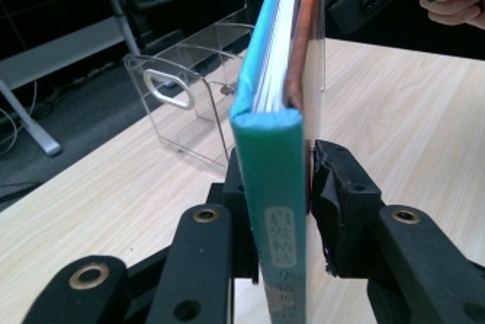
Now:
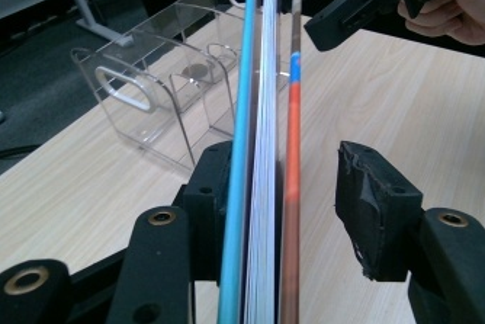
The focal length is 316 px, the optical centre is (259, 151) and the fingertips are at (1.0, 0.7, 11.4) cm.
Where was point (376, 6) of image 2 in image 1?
out of view
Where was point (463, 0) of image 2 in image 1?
out of view
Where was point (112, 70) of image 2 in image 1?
[158, 71]
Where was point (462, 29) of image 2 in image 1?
[484, 16]
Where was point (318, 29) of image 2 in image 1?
[340, 13]
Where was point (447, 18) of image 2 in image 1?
[467, 5]
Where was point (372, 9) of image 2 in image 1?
out of view
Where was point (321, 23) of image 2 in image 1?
[343, 6]
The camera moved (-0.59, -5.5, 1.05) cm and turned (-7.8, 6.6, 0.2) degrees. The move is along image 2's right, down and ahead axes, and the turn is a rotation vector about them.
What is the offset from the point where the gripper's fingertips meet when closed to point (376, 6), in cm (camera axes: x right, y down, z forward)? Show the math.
Same point in image 1: out of view, so can't triangulate
Depth by eye ≈ 19.5 cm
Right of the camera = (x - centre x) * depth / focal length = (376 - 259) * 19.5 / 316 = 7.2 cm
Down from the camera = (y - centre y) * depth / focal length = (6 - 151) * 19.5 / 316 = -8.9 cm
Offset = (right, down, depth) - fingertips = (7.2, -8.9, 19.5) - (1.0, 0.7, 11.4) = (6.2, -9.6, 8.1) cm
Between the fingers? no
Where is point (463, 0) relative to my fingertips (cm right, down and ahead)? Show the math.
Same point in image 1: out of view, so can't triangulate
Depth by eye ≈ 23.7 cm
Right of the camera ≈ 15.5 cm
Down from the camera ≈ -11.4 cm
Offset = (right, down, depth) - fingertips = (15.5, -11.4, 23.7) - (1.0, 0.7, 11.4) = (14.5, -12.1, 12.3) cm
Between the fingers? no
